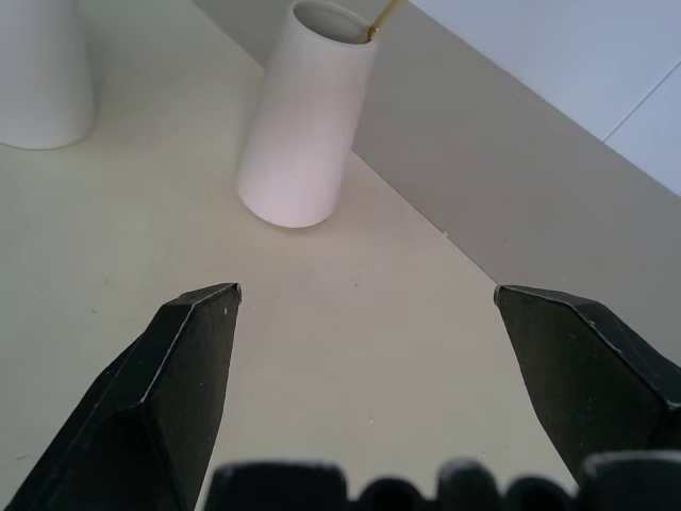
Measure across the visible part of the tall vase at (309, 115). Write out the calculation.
Actual size ≈ 6.7 cm
Edges: (259, 102), (356, 129)
Size in the image = √((356 − 259)² + (129 − 102)²) = 101 px
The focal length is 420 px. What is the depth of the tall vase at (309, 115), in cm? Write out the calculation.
Distance = focal length × actual size / size in the image = 420 × 6.7 / 101 = 27.9 cm
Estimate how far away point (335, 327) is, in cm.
29.5
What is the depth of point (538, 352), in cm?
8.5
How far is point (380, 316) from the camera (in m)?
0.31
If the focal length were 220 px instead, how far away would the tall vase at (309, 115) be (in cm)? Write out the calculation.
Distance = focal length × actual size / size in the image = 220 × 6.7 / 101 = 14.6 cm
